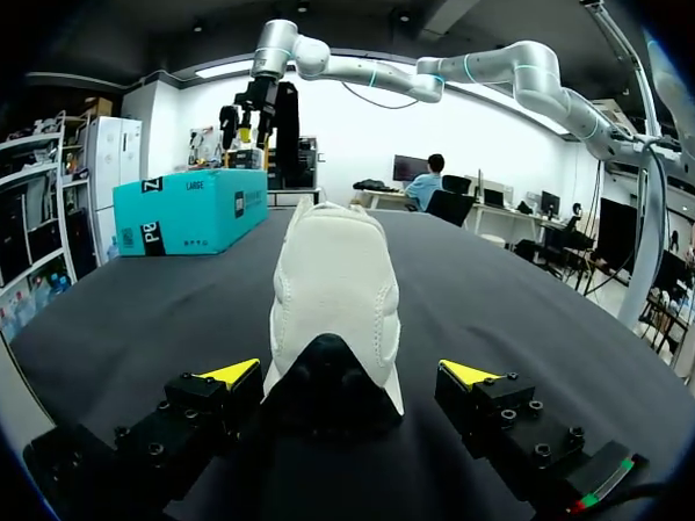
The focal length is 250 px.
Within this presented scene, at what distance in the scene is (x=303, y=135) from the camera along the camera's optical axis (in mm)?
2926

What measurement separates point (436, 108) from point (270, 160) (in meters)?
2.398

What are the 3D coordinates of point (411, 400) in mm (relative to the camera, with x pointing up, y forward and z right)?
(-94, 142, 43)

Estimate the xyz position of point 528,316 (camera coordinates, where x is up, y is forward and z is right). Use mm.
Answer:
(-68, 244, 230)

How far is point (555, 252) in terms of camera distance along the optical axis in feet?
7.426

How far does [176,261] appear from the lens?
0.363 meters

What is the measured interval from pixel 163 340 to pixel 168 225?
297 millimetres

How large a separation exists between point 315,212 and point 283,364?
0.066m

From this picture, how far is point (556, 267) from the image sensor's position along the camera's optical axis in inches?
104.99

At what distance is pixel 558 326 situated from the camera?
216 millimetres

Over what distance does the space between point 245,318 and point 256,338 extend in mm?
38

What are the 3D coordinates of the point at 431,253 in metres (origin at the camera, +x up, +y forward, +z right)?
(0.015, 0.475, 0.168)

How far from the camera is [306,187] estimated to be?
2.737 metres

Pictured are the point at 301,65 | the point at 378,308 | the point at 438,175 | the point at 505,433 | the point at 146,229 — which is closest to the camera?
the point at 505,433

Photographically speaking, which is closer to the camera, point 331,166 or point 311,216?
point 311,216

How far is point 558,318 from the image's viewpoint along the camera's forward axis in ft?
0.765

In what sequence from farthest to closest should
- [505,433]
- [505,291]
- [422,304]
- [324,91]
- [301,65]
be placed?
[324,91]
[301,65]
[505,291]
[422,304]
[505,433]

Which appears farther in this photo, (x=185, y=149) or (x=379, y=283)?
(x=185, y=149)

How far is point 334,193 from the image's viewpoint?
126.99 inches

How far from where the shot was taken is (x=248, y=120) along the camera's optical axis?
1.661 ft

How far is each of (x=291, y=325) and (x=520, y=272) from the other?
0.476 m

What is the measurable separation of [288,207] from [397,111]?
2.014 meters

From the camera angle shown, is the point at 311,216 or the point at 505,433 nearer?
the point at 505,433
